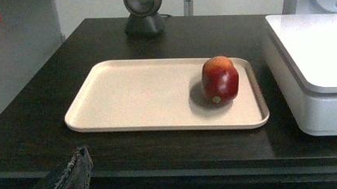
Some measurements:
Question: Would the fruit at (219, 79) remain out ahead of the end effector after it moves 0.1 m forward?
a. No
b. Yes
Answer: b

